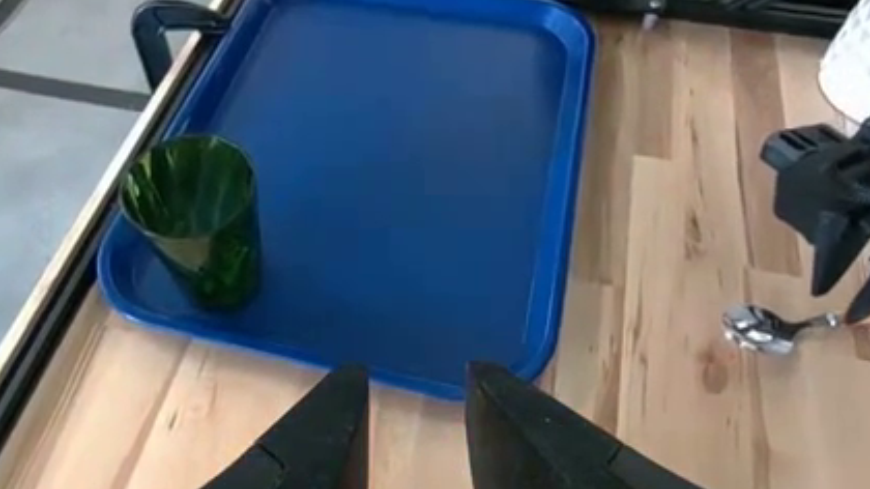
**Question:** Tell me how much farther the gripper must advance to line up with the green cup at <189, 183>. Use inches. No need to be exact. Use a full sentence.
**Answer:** Projected onto the approach axis, the distance from the fingertips to the green cup at <189, 183> comes to 15 inches.

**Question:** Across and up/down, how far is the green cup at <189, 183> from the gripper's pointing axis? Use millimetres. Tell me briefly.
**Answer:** Go 135 millimetres to the left and 45 millimetres down.

